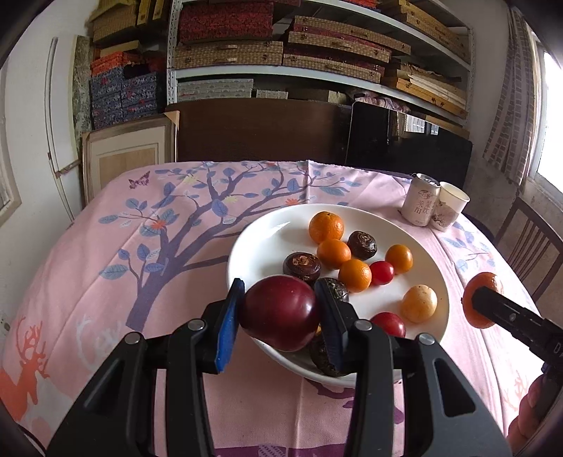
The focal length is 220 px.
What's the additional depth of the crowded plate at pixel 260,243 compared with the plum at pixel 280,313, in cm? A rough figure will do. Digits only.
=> 17
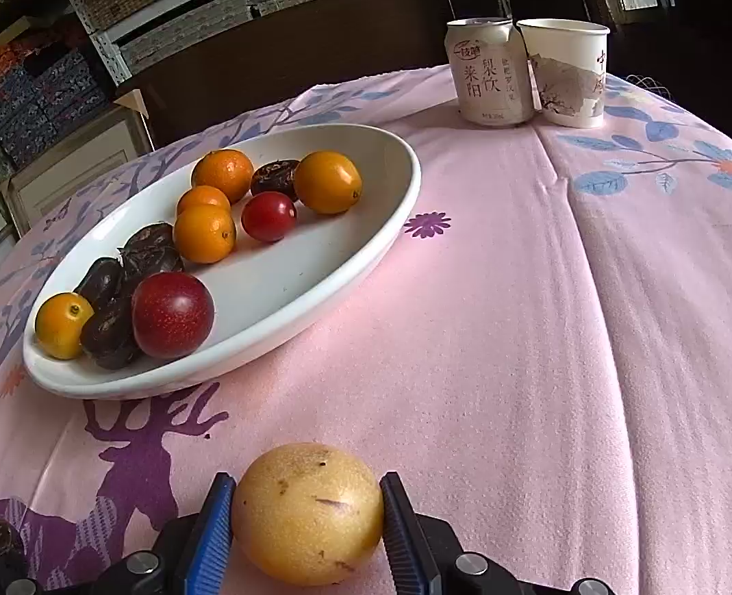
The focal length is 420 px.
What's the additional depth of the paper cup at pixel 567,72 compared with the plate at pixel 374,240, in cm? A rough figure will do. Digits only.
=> 10
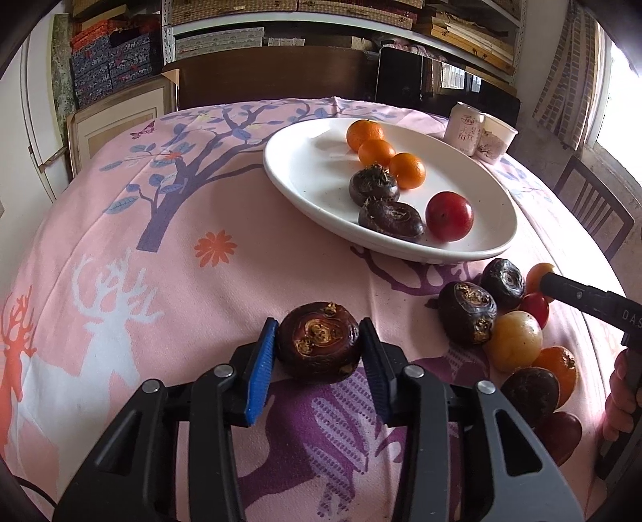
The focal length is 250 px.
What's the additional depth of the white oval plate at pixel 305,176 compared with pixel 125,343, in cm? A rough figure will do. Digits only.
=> 11
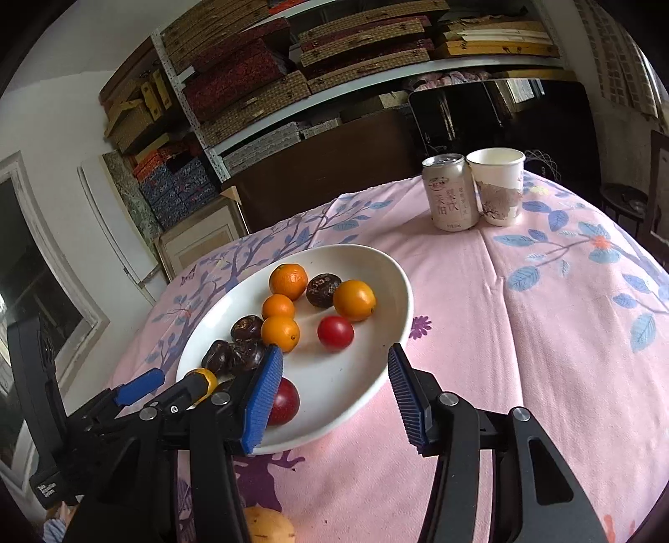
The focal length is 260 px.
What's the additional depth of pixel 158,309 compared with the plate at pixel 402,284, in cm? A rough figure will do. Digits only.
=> 28
